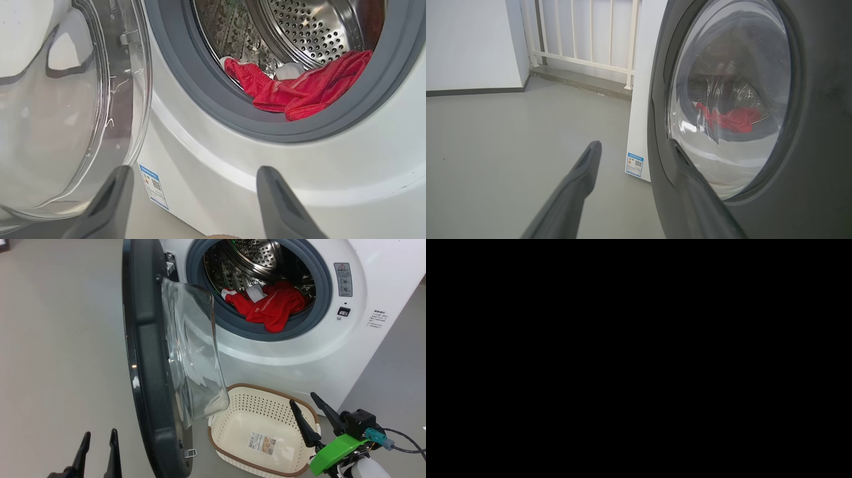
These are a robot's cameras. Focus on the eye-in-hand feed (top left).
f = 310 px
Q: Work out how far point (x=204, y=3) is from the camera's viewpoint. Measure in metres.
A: 0.550 metres
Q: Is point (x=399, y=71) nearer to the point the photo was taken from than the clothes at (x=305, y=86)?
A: yes
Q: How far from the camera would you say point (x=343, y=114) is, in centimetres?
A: 31.0 centimetres
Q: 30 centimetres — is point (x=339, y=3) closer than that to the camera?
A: no
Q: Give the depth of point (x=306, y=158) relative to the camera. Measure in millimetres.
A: 369 millimetres
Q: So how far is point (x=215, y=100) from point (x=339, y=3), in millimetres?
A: 335 millimetres
